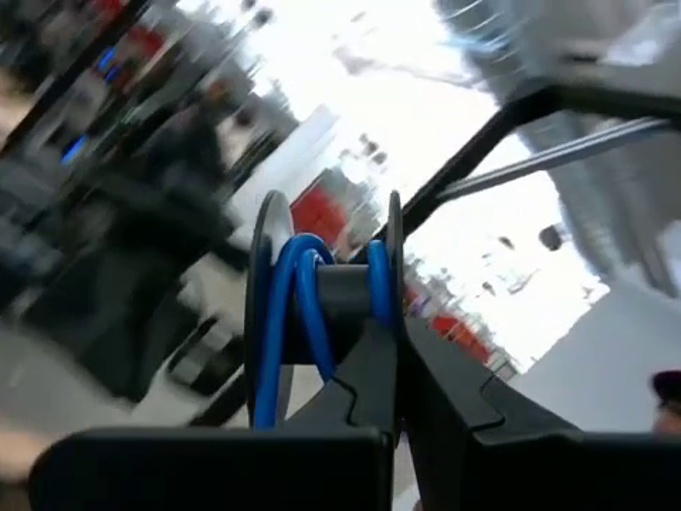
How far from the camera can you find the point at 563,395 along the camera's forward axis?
3.335 m

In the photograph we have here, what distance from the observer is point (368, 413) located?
6.2cm

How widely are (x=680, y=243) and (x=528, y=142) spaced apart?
141.3 cm

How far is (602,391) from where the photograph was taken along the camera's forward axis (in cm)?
319.0

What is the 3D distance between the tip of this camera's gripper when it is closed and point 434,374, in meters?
0.035

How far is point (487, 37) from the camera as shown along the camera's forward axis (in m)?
2.581

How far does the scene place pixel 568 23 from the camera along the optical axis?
2.607 metres

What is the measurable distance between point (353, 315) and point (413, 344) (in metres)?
0.024

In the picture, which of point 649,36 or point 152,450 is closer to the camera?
point 152,450

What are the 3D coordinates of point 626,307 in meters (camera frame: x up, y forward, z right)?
(-0.389, 3.378, 2.145)

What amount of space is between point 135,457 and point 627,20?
8.998ft

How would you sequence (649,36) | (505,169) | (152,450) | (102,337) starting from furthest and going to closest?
1. (649,36)
2. (505,169)
3. (102,337)
4. (152,450)

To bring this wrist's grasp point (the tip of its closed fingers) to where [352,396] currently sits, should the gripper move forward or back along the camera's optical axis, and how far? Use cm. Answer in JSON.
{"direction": "back", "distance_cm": 4.2}

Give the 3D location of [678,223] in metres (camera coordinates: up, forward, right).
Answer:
(0.246, 3.452, 2.603)

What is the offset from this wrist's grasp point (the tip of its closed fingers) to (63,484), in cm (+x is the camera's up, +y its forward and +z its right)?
(0.2, -7.3, -3.4)

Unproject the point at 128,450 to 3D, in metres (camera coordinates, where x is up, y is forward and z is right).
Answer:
(-0.015, 0.036, -0.016)

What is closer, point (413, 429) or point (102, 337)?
point (413, 429)

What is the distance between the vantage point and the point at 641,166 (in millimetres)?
2572

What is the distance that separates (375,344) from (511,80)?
310.5 centimetres

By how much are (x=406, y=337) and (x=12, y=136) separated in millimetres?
2214

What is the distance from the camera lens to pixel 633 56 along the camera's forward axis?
5.743 feet

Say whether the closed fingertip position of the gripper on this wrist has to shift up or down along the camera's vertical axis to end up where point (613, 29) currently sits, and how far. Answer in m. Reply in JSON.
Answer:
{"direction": "up", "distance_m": 1.128}

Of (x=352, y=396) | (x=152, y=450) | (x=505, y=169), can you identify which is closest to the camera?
(x=152, y=450)

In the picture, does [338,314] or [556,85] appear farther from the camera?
[556,85]

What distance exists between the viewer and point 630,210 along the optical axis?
9.379ft

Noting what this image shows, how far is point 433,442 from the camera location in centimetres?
7.3

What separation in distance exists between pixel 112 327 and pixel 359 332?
0.175 meters
